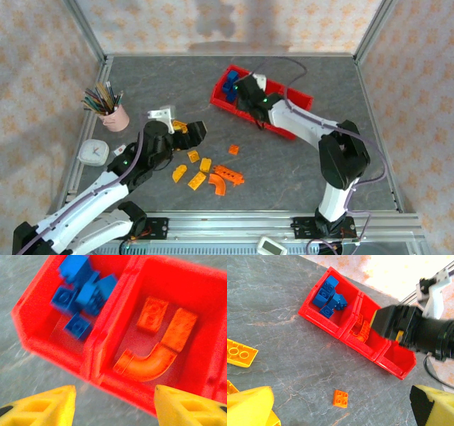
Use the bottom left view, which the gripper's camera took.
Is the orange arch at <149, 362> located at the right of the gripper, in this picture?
Yes.

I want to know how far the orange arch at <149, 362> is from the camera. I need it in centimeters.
Its depth is about 19.6 centimeters.

